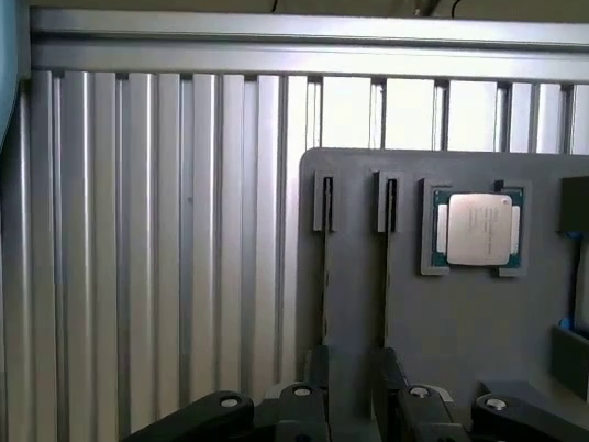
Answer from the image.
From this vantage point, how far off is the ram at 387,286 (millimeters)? About 259 mm
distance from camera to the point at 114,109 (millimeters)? About 277 mm
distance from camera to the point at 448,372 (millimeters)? About 263 mm
